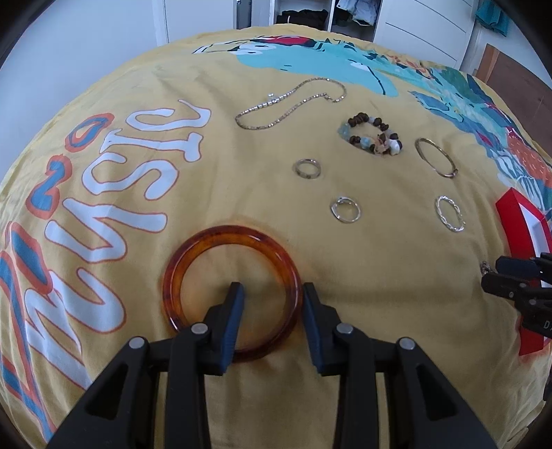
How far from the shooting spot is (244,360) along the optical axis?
83mm

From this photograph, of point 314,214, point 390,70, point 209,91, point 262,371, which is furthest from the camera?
point 390,70

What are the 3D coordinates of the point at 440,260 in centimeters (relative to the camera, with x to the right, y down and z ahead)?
(12.5, 2.6, 12.4)

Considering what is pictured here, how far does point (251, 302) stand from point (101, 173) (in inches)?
6.62

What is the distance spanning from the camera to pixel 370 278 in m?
0.11

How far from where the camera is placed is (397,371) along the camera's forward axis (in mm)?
54

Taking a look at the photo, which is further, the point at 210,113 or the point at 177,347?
the point at 210,113

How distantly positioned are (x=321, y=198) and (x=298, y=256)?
0.05m

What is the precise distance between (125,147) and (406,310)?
0.861 feet

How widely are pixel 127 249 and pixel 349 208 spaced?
146 mm

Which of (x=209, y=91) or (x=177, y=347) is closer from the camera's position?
(x=177, y=347)

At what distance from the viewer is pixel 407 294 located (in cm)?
10.9

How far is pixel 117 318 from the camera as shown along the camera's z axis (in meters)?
0.08

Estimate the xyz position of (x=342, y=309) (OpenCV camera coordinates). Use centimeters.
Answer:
(3.6, 4.5, 10.3)

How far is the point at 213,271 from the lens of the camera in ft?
0.36

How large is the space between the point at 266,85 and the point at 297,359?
0.957 feet

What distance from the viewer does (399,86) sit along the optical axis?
0.32 metres

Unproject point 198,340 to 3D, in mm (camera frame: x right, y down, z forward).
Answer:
(-29, 43, 67)

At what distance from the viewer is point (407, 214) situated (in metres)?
0.14

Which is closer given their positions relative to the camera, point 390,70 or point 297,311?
point 297,311

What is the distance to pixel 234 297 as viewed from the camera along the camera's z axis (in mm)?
94

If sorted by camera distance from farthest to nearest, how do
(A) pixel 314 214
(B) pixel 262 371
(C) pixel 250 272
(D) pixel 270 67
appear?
1. (D) pixel 270 67
2. (A) pixel 314 214
3. (C) pixel 250 272
4. (B) pixel 262 371

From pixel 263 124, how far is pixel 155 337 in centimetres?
19.4
